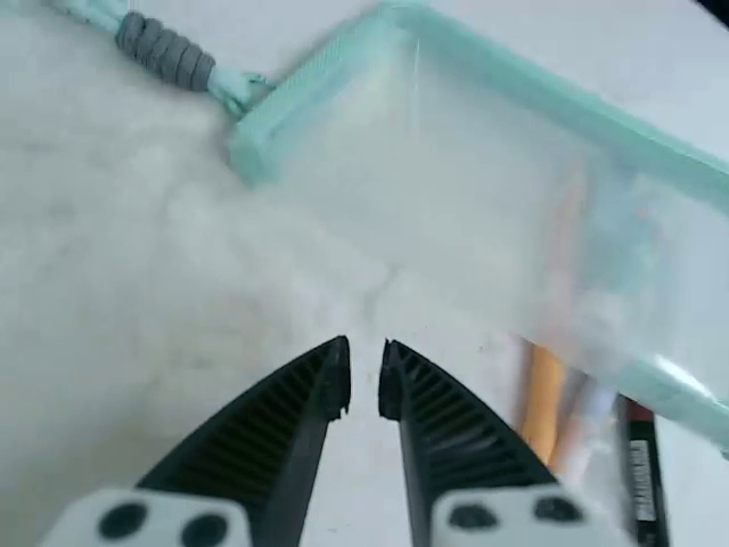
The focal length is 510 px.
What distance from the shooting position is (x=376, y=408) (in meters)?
0.172

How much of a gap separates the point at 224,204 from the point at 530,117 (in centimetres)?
15.1

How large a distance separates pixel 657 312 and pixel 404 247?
125 mm

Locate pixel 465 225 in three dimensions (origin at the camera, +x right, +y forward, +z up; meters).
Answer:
(0.037, 0.211, 0.020)

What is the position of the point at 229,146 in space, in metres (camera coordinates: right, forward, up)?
(-0.049, 0.175, 0.043)

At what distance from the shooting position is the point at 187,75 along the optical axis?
0.182m

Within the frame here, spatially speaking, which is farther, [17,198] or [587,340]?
[587,340]

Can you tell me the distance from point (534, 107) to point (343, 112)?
9.9 cm

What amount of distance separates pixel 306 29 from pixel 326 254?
100 millimetres

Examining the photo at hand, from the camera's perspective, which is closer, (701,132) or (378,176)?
(378,176)

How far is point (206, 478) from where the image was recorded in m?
0.085

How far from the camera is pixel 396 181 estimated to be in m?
0.206

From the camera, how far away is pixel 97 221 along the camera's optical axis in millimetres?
160

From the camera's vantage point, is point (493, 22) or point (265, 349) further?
point (493, 22)

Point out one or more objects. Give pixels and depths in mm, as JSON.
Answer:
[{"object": "pale pen", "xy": [587, 417], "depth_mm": 192}]

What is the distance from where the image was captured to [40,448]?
0.136 metres

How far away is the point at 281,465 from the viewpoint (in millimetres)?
89

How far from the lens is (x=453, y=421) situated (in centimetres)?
10.0
